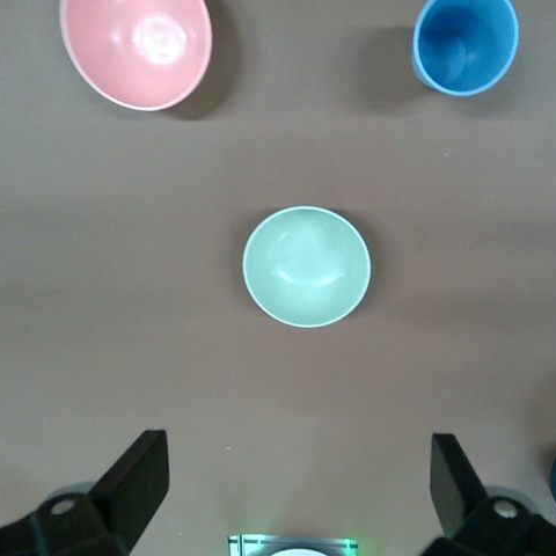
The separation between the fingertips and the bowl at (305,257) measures fourteen inches.
